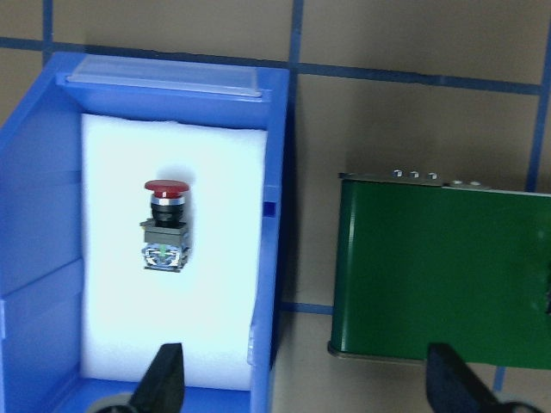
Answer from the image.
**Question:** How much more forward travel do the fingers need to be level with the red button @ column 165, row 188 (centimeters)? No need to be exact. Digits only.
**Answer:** 21

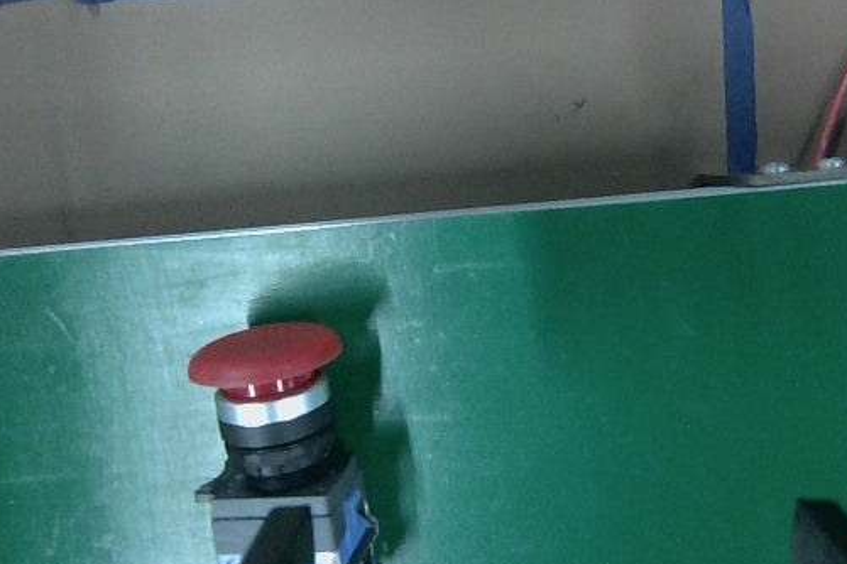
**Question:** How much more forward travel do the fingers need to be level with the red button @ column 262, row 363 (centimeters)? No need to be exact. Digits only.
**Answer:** 4

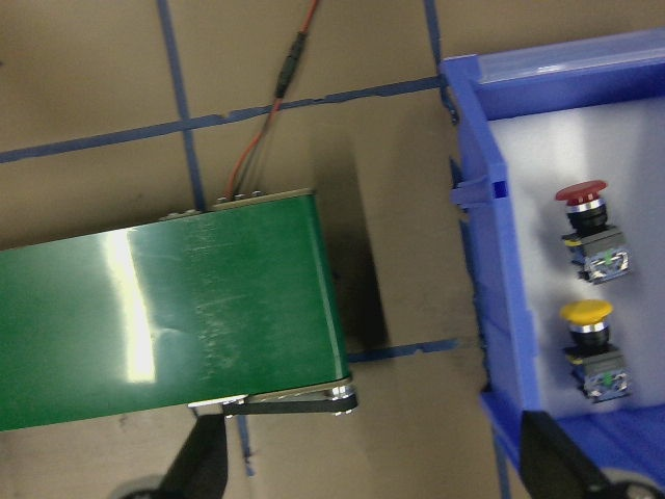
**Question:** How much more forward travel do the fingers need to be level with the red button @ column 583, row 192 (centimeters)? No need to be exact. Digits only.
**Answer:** 22

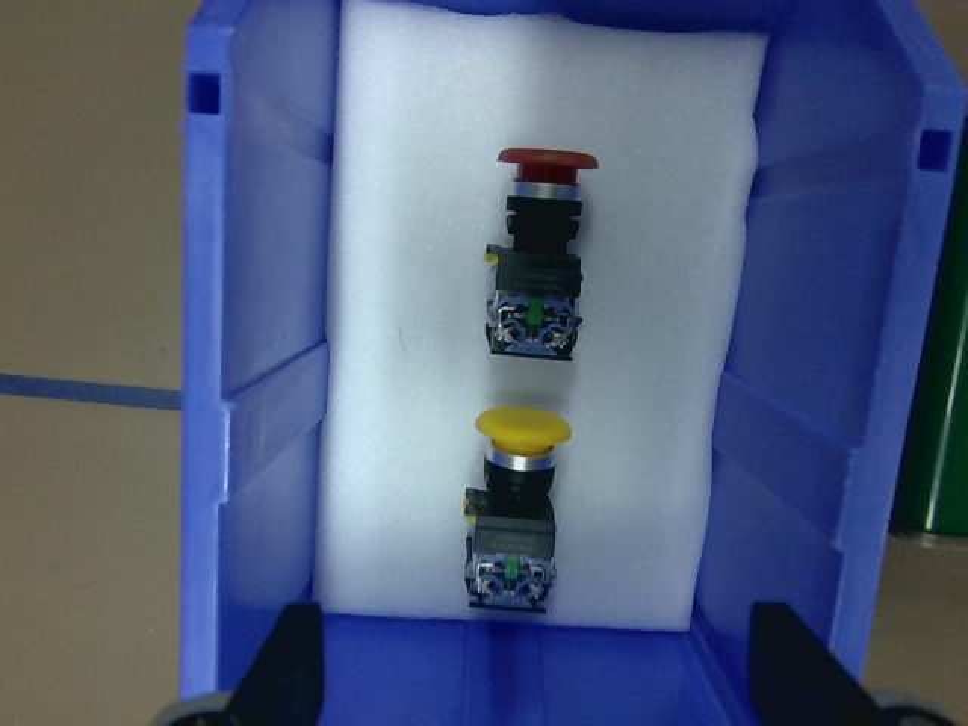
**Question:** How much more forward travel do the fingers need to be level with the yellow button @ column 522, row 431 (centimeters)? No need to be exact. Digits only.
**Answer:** 12

